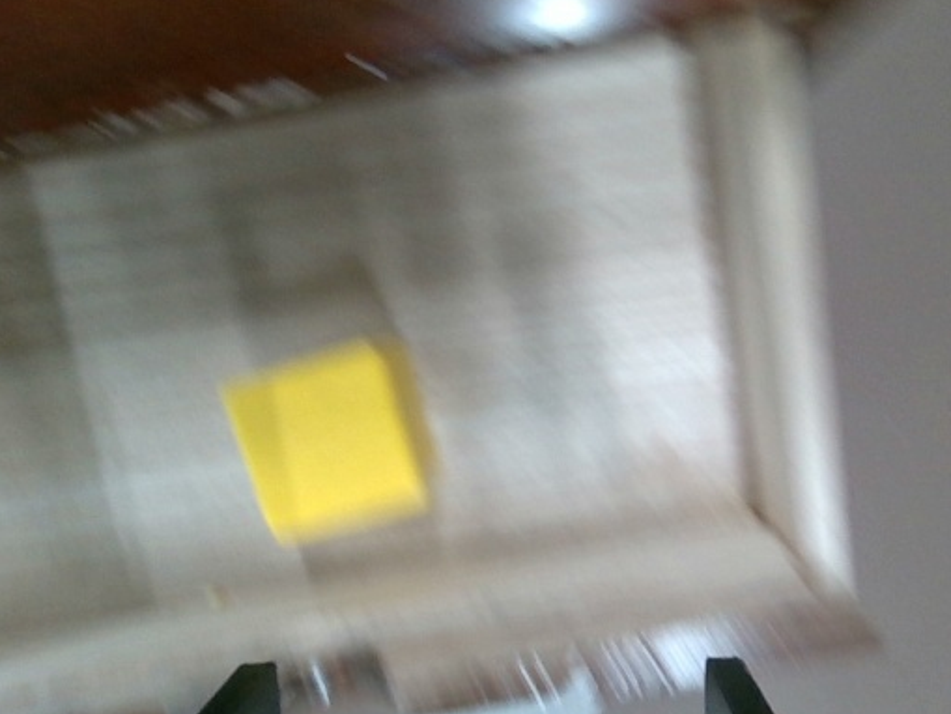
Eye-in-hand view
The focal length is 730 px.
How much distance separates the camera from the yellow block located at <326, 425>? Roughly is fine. Roughly 25 centimetres
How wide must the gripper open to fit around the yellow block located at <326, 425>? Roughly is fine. Roughly 6 centimetres
